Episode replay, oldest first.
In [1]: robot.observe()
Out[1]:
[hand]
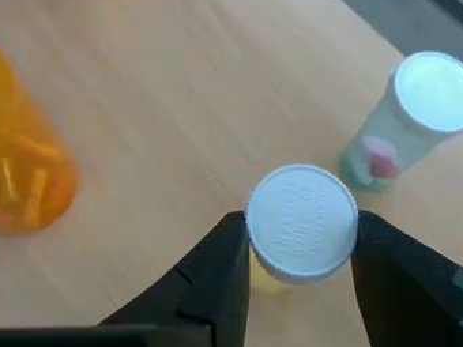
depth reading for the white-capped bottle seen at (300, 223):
10 cm
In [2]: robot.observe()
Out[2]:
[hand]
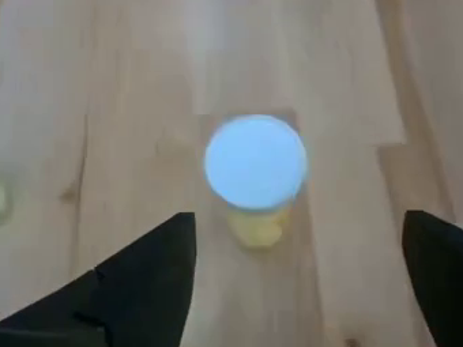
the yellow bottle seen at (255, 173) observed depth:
11 cm
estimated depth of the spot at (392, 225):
16 cm
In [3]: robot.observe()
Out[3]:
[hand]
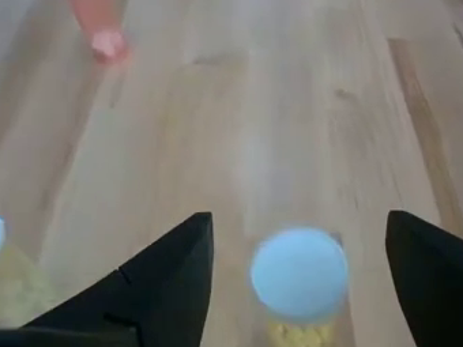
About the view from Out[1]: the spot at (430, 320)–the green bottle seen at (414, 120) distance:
7 cm
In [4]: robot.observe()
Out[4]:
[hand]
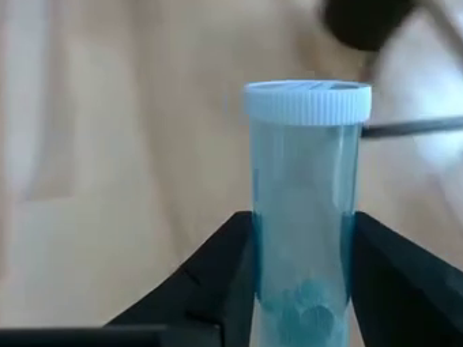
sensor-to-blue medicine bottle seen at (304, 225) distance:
9 cm
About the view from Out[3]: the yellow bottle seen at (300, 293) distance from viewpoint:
11 cm
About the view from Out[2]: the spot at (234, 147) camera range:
11 cm
